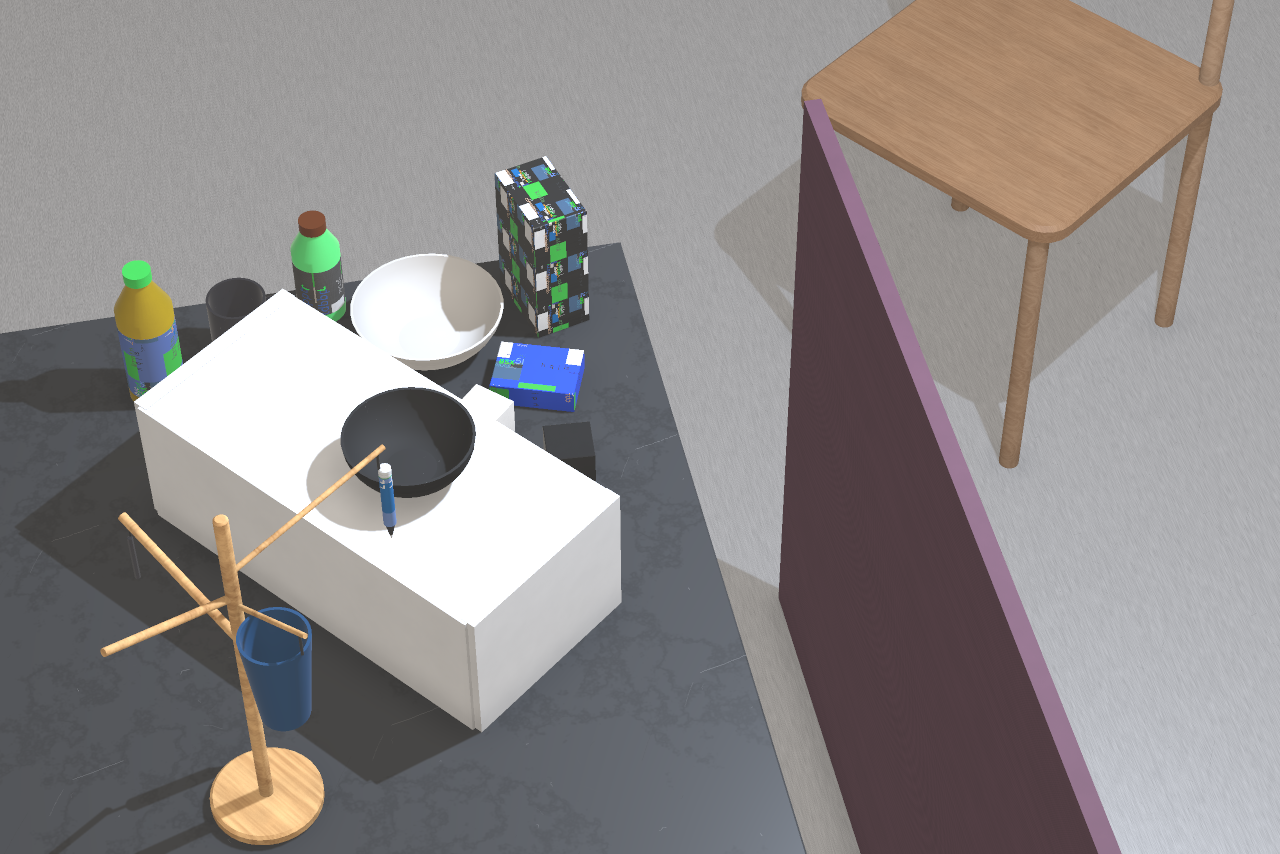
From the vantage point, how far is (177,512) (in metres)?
2.893

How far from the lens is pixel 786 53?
14.963ft

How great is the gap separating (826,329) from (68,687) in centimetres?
96.8

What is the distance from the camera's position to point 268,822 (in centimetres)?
264.2

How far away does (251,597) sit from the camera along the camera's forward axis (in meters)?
2.851

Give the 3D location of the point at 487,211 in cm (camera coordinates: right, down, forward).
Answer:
(-23.5, -33.2, 430.0)

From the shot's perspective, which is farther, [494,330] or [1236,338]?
[1236,338]

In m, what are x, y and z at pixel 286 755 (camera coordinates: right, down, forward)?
(-0.342, 0.318, 2.696)

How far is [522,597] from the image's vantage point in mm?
2663

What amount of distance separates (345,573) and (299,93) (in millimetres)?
1921

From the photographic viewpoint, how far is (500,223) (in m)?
3.091

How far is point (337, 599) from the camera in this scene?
2.763 m

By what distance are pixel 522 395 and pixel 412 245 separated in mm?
1270

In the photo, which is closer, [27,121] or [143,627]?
[143,627]

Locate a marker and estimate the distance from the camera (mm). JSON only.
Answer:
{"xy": [387, 497], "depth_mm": 2543}

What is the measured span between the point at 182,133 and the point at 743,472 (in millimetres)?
1138

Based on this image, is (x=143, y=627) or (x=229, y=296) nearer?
(x=143, y=627)

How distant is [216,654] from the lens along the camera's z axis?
2.800m

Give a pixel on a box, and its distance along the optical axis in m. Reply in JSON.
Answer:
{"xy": [542, 246], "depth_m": 3.010}
